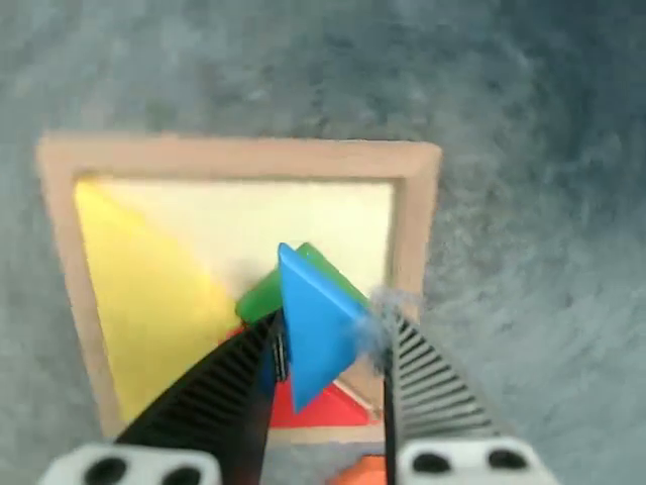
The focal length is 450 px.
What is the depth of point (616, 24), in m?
0.13
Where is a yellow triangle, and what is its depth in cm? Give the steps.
Location: (165, 313)
Edges: (97, 303), (211, 279)
Span in pixels = √((211 − 97)² + (303 − 279)²) = 116 px
Physical span ≈ 4.3 cm
Depth = focal length × physical span / span in pixels = 450 × 4.3 / 116 = 16.7 cm
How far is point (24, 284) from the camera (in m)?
0.17
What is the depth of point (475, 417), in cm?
8.0
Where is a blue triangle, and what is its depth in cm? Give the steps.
Location: (319, 312)
Edges: (287, 328), (355, 320)
Span in pixels = √((355 − 287)² + (328 − 320)²) = 68 px
Physical span ≈ 1.8 cm
Depth = focal length × physical span / span in pixels = 450 × 1.8 / 68 = 11.9 cm
